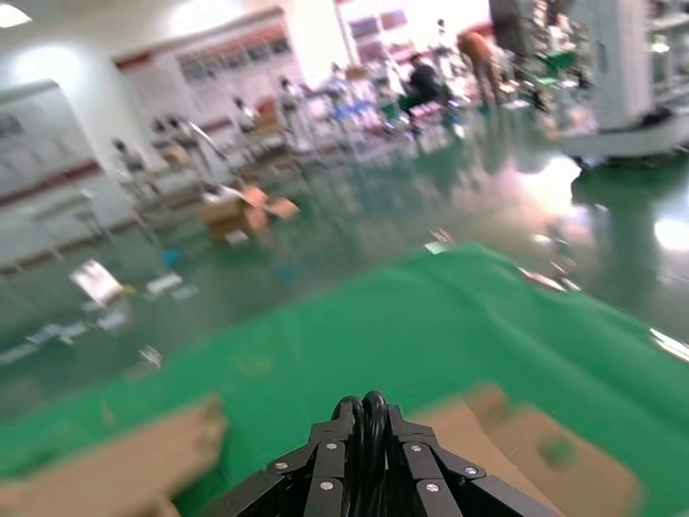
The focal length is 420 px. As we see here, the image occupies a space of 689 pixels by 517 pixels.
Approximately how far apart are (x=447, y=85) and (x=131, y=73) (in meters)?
4.423

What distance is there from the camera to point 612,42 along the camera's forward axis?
2.549 m

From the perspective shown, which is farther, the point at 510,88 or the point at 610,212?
the point at 510,88

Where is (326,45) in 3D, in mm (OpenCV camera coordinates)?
(-282, -3037, 5911)

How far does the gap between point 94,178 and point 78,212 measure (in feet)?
1.964

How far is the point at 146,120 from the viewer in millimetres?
6083

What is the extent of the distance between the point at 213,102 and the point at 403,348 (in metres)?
6.331

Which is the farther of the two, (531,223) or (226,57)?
(226,57)

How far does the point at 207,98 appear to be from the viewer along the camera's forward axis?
19.835 feet

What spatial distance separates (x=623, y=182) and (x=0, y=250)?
8069mm

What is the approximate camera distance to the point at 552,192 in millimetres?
3022

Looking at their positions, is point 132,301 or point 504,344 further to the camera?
point 132,301

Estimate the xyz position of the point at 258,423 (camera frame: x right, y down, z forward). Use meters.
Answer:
(-0.107, 0.199, 0.514)

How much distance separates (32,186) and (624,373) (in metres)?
7.739

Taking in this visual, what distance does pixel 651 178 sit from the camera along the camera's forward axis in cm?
272.3

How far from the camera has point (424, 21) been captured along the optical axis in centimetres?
576.5

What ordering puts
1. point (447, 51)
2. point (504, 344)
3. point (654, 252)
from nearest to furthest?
point (504, 344) < point (654, 252) < point (447, 51)

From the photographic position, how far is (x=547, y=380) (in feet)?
1.414

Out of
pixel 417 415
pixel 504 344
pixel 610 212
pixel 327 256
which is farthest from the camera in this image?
pixel 327 256

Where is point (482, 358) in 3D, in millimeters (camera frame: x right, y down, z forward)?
(160, 114, 495)

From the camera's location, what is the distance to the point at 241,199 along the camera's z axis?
4086 mm

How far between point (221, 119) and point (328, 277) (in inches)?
168.80

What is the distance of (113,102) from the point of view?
5.981 metres
